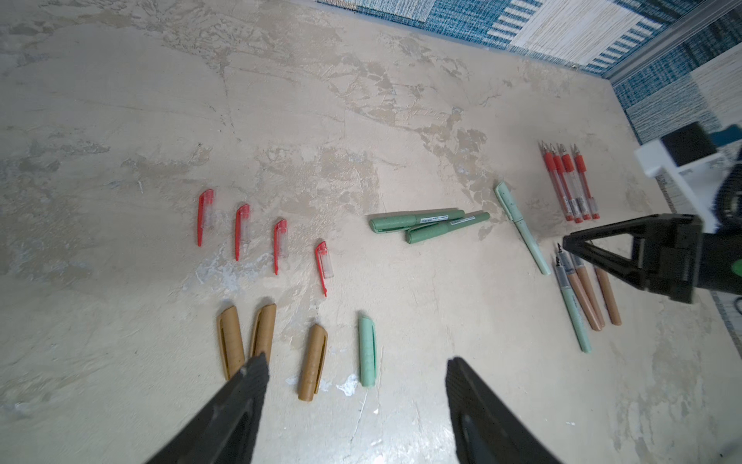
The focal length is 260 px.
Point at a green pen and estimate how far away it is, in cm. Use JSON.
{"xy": [503, 195], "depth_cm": 37.9}
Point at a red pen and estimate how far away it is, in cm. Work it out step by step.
Pixel: (576, 150)
Opposite edges: (574, 145), (596, 219)
Size in the image = √((596 - 574)² + (219 - 145)²) = 77 px
Physical size ≈ 14.0 cm
Depth = focal length · physical size / size in the image = 260 · 14.0 / 77 = 47.3 cm
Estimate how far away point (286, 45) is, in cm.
34.3
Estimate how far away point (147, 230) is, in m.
0.230
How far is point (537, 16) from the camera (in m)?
0.500
